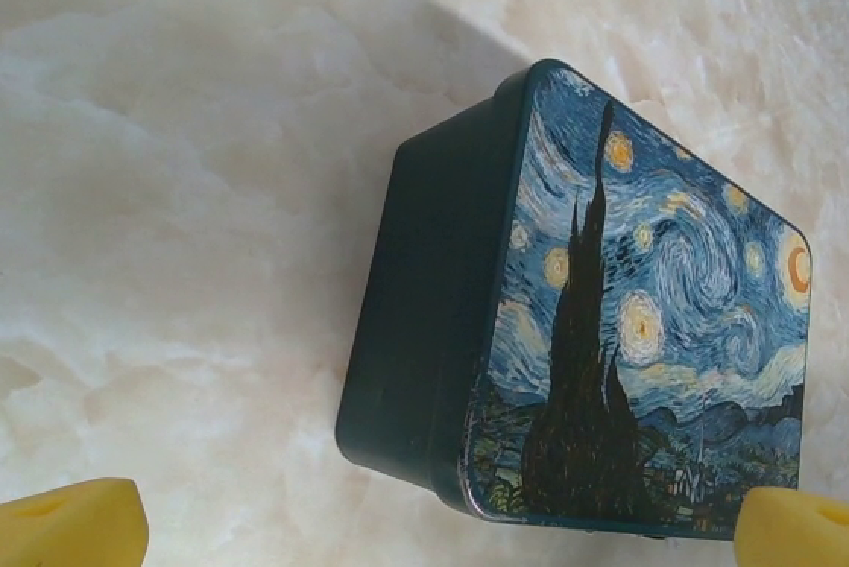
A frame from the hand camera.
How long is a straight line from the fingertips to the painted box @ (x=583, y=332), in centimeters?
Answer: 9.0
